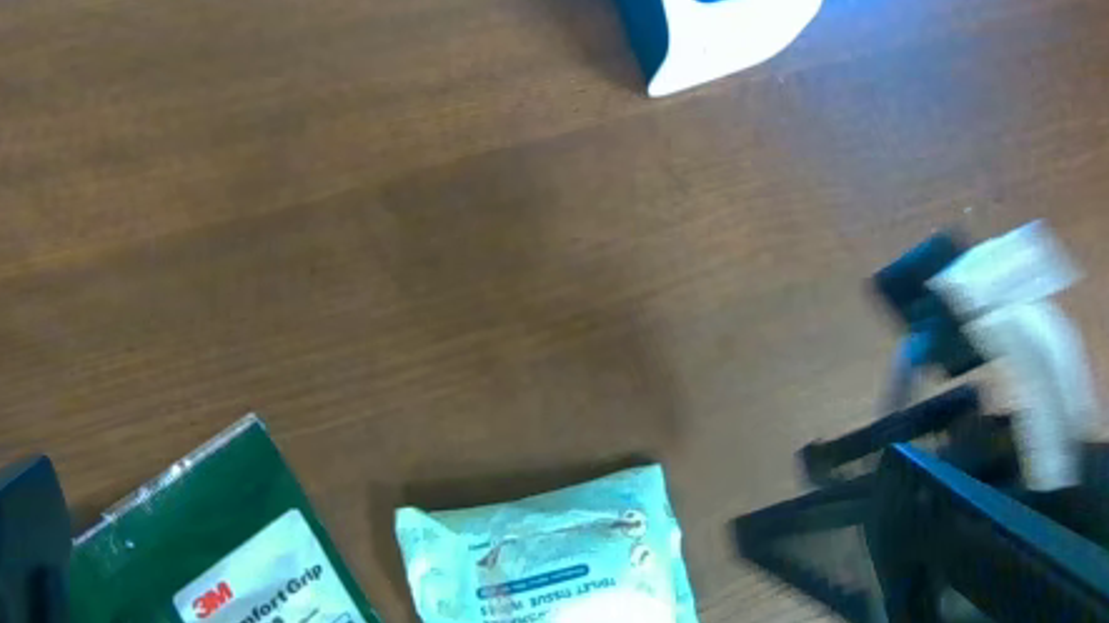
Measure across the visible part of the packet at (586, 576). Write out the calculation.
Real span ≈ 12.2 cm
Edges: (416, 606), (683, 560)
Span in pixels = √((683 − 416)² + (606 − 560)²) = 271 px
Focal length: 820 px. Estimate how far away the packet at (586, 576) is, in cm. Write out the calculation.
Distance from the camera = focal length × real span ÷ span in pixels = 820 × 12.2 ÷ 271 = 36.9 cm
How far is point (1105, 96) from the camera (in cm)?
49.1
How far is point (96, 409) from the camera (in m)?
0.35
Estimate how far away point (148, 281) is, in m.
0.36
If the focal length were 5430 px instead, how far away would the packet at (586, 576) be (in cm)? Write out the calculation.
Distance from the camera = focal length × real span ÷ span in pixels = 5430 × 12.2 ÷ 271 = 244.5 cm
